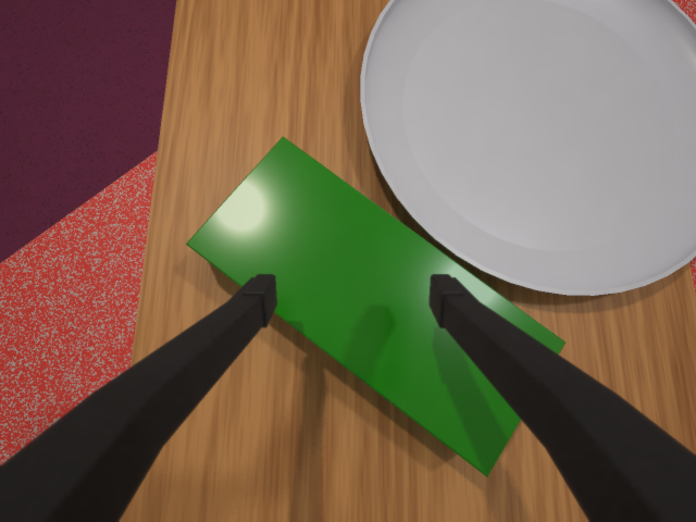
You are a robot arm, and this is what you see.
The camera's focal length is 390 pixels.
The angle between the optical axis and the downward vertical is 13 deg.
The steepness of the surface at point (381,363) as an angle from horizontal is 0 deg.
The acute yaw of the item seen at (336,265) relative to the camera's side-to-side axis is 37 deg.
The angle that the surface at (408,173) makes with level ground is 21 deg.
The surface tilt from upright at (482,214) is 90 deg.
